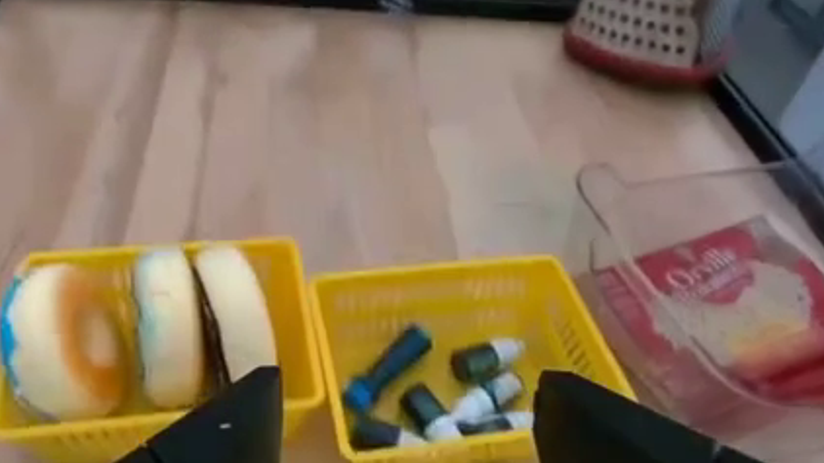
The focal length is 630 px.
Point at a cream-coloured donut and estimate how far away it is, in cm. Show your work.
Position in the image: (61, 348)
Edge pixels: (38, 268), (81, 416)
Span in the image = √((81 - 38)² + (416 - 268)²) = 154 px
Physical span ≈ 7.6 cm
Distance from the camera = focal length × physical span / span in the image = 630 × 7.6 / 154 = 31.1 cm
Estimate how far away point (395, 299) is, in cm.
37.3
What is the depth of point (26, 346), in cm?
28.5
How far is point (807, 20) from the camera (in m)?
2.691
